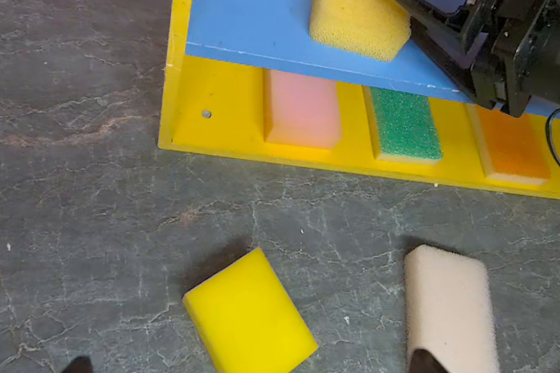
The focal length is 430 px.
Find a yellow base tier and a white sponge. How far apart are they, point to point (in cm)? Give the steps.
Yellow base tier: at (219, 110), depth ≈ 43.7 cm
White sponge: at (449, 307), depth ≈ 37.4 cm
Offset across the image ≈ 26.1 cm
Depth offset = 43.7 − 37.4 = 6.3 cm
Straight-line distance = √(offset across the image² + depth offset²) = √(26.1² + 6.3²) = 26.8 cm
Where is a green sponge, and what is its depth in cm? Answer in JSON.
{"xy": [398, 113], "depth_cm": 46.3}
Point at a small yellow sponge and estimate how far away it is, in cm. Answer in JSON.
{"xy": [360, 23], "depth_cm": 31.1}
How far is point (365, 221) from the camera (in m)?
0.427
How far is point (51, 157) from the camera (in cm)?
38.5
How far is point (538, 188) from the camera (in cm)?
48.6
